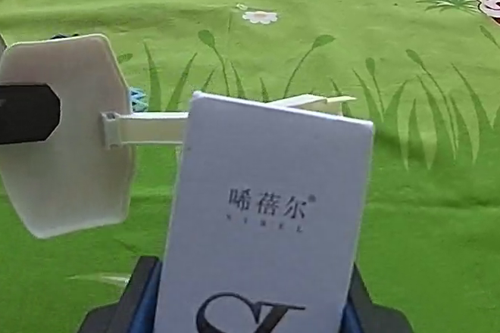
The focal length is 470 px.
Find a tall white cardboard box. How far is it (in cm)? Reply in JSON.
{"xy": [256, 278], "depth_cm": 9.7}
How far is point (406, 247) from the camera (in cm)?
19.0
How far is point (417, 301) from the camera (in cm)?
17.5
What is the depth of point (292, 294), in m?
0.10
